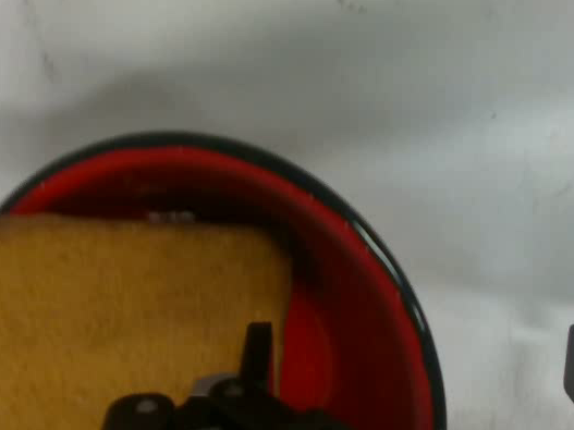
From the red bowl @ [355, 321], how far is the surface at [136, 277]?
1: 4 cm 2: 8 cm 3: 13 cm
2: 8 cm
does the surface at [302, 375] exceed 20 cm in distance from the camera
1: Yes 2: No
1: Yes
For this image, determine the depth of the red bowl @ [355, 321].
1: 7 cm 2: 13 cm 3: 23 cm
3: 23 cm
Between the surface at [533, 169] and the surface at [437, 34], what's the distance?
1: 4 cm 2: 6 cm 3: 8 cm 4: 12 cm
2: 6 cm
Please report how much more distance separates the camera from the surface at [4, 172] than from the surface at [533, 169].
1: 11 cm 2: 6 cm
2: 6 cm
Which is closest to the camera between the surface at [437, 34] and the surface at [13, 166]?
1: the surface at [13, 166] 2: the surface at [437, 34]
2: the surface at [437, 34]
